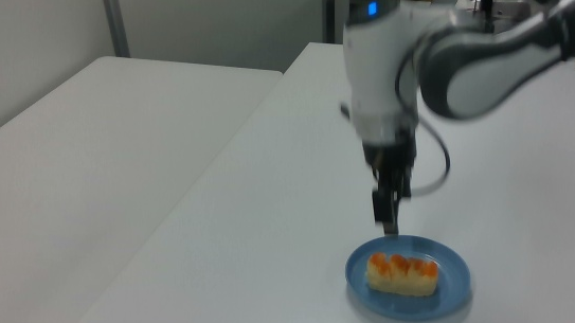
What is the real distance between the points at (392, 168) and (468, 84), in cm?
20.4
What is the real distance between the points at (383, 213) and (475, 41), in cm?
27.7
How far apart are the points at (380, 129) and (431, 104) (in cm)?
10.6
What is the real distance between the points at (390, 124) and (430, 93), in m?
0.102
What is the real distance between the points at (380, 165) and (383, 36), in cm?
19.4
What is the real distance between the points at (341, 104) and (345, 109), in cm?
1.3
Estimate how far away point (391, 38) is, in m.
0.779
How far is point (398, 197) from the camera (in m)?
0.934
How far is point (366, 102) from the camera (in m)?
0.840
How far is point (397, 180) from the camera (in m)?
0.935
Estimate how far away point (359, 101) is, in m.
0.849
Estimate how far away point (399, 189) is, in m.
0.933
